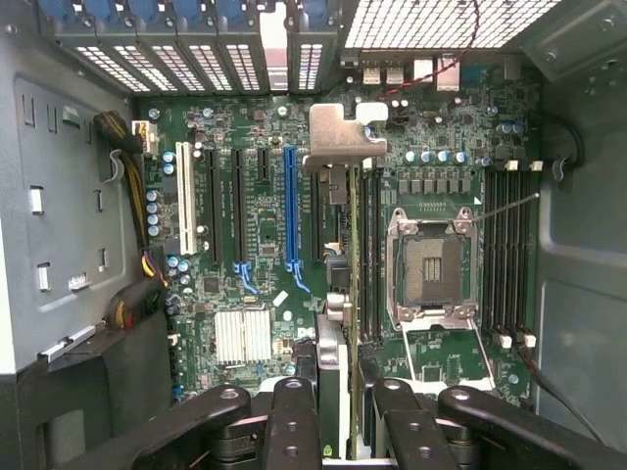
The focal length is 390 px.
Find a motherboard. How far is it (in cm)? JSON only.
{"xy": [251, 227], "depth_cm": 31.0}
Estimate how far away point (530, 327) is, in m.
0.328
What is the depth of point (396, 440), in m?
0.080
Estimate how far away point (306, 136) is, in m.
0.306
